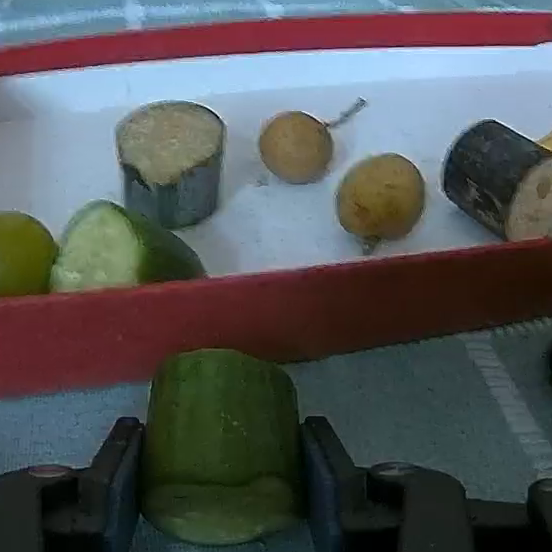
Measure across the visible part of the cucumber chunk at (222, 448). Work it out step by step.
Real size ≈ 3.8 cm
Edges: (222, 349), (222, 546)
Apparent size = 546 - 349 = 197 px
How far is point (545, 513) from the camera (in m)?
0.085
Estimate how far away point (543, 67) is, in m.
0.373
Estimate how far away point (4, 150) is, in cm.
29.9
